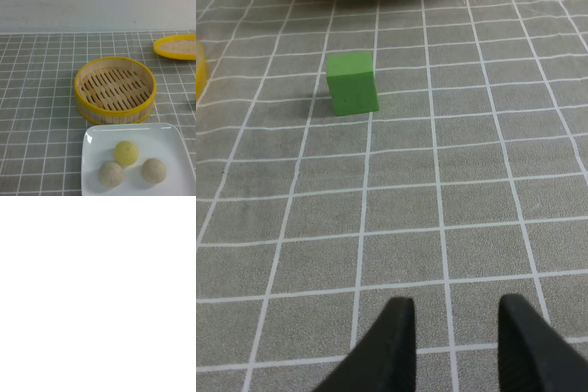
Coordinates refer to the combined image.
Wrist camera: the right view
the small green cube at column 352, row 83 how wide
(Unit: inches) Looks like 1.3 in.
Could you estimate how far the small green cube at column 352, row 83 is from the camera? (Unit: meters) Approximately 0.353 m.
